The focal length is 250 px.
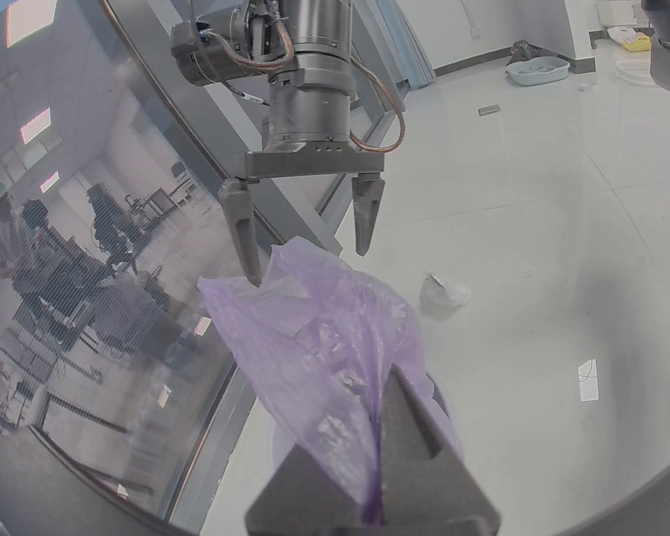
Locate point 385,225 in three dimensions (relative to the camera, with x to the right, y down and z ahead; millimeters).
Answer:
(170, -141, 813)

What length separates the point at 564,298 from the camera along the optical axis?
36.3cm

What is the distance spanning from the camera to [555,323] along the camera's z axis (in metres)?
0.356

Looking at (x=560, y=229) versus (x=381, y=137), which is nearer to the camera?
(x=560, y=229)

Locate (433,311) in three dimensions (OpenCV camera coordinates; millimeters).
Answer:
(222, 104, 539)

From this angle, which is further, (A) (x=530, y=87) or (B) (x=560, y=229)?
(A) (x=530, y=87)

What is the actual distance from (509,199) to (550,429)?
0.570 m

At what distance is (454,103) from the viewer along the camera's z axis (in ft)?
3.992

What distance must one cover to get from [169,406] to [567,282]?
38.25 inches

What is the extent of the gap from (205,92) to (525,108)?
1.310 meters

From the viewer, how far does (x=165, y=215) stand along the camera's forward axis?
581 mm

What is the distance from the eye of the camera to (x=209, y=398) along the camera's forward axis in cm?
63.6

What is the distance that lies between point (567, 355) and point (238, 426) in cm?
74.6

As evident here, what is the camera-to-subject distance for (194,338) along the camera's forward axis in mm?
630

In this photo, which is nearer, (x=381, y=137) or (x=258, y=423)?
(x=258, y=423)

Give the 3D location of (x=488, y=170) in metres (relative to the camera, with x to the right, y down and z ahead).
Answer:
(0.514, -0.322, 0.690)

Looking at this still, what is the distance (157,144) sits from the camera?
540mm

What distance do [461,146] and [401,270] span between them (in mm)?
648

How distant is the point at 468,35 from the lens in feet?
4.782

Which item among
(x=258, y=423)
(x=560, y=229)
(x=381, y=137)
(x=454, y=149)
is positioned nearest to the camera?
(x=560, y=229)

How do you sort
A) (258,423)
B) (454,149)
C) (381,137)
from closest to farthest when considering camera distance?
(258,423) < (454,149) < (381,137)

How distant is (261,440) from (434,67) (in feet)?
9.512

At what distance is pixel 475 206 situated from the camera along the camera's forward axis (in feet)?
2.081
